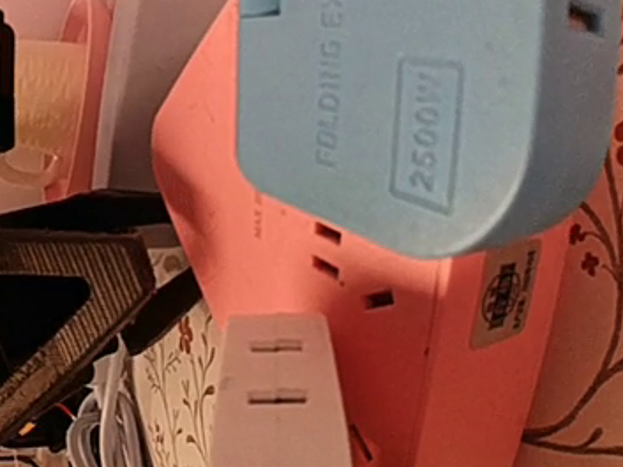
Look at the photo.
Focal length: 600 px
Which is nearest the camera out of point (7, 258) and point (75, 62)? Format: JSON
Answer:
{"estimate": "point (7, 258)"}
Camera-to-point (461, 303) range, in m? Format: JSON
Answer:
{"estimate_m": 0.082}
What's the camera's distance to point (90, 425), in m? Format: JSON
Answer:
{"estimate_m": 0.334}
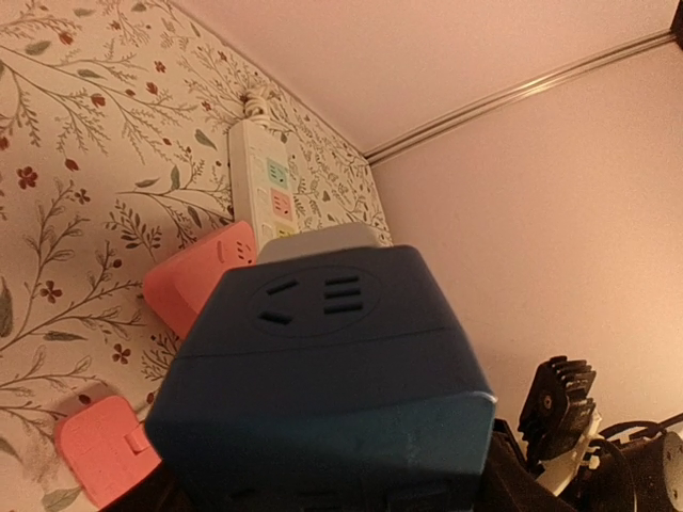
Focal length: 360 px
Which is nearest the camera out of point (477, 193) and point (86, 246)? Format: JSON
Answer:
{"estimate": "point (86, 246)"}
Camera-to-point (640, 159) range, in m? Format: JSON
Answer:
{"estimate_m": 0.609}
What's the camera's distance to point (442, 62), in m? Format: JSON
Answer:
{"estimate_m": 0.652}
